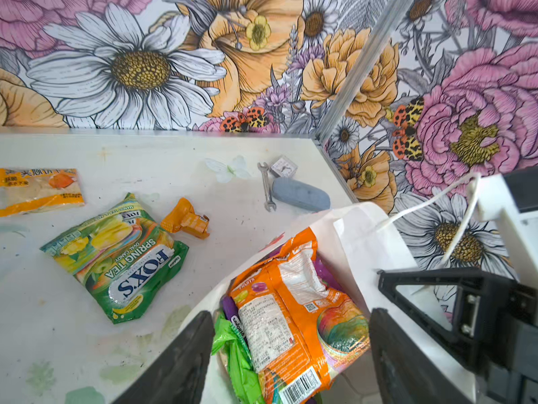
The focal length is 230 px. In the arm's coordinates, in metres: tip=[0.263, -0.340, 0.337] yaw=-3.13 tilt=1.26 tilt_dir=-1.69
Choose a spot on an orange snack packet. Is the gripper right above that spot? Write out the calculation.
Orange snack packet: at (293, 314)
Spot straight below the gripper: (220, 379)
Error right in the image ≈ 0.048 m
Error up in the image ≈ 0.041 m
Image right, in the arm's axes = (cos(yaw), sin(yaw)) = (cos(-3.13), sin(-3.13)) = (-1.000, -0.012)
Image up, in the arm's axes = (-sin(yaw), cos(yaw)) = (0.012, -1.000)
Move = error right × image right + error up × image up = 0.048 × (-1.000, -0.012) + 0.041 × (0.012, -1.000) = (-0.048, -0.042) m
Goal = tip + move = (0.263, -0.340) + (-0.048, -0.042) = (0.215, -0.382) m
Length of the move = √((-0.048)² + (-0.042)²) = 0.064 m
Lined up (within 0.02 m)? 0.064 ≥ 0.02, so no
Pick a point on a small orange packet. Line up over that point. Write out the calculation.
Small orange packet: at (186, 220)
Spot straight below the gripper: (220, 379)
Error right in the image ≈ -0.086 m
Error up in the image ≈ 0.240 m
Image right, in the arm's axes = (cos(yaw), sin(yaw)) = (cos(-3.13), sin(-3.13)) = (-1.000, -0.012)
Image up, in the arm's axes = (-sin(yaw), cos(yaw)) = (0.012, -1.000)
Move = error right × image right + error up × image up = -0.086 × (-1.000, -0.012) + 0.240 × (0.012, -1.000) = (0.089, -0.239) m
Goal = tip + move = (0.263, -0.340) + (0.089, -0.239) = (0.352, -0.579) m
Length of the move = √(0.089² + (-0.239)²) = 0.255 m
Lined up already (within 0.02 m)? 0.255 ≥ 0.02, so no
